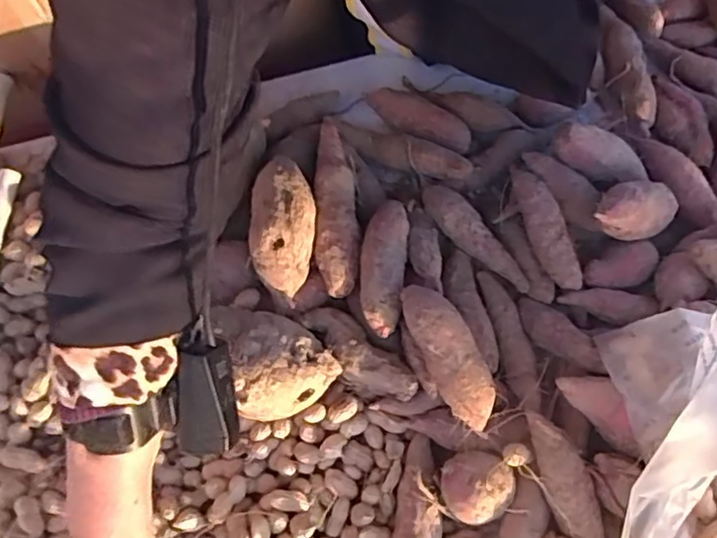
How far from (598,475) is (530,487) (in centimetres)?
5.6

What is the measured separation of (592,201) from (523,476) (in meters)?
0.248

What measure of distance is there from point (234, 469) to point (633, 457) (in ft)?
1.062

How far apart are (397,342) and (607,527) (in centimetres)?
23.2

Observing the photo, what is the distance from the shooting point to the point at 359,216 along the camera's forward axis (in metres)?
0.552

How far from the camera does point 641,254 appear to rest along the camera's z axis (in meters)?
0.518

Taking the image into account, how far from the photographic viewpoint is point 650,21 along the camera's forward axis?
0.586 meters

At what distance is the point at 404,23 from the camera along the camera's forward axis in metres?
0.307

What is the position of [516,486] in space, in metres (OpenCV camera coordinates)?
(0.128, 0.174, 0.475)

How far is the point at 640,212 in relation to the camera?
18.70 inches

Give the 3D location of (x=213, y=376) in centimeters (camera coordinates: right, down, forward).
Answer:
(-8.6, 6.8, 40.6)

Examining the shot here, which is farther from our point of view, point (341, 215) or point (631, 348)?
point (341, 215)

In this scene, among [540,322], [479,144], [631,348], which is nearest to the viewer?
[631,348]

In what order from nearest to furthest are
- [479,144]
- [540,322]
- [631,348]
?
[631,348], [540,322], [479,144]

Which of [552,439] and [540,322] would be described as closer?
[552,439]

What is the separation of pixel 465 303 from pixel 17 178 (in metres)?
0.413

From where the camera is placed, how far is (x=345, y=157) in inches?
21.80

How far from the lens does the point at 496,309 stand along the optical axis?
1.738 feet

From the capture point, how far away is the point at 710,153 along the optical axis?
0.535 metres

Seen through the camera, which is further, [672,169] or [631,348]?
[672,169]

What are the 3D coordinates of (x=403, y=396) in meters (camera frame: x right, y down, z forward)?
(0.040, 0.103, 0.499)

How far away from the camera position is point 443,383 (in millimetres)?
471
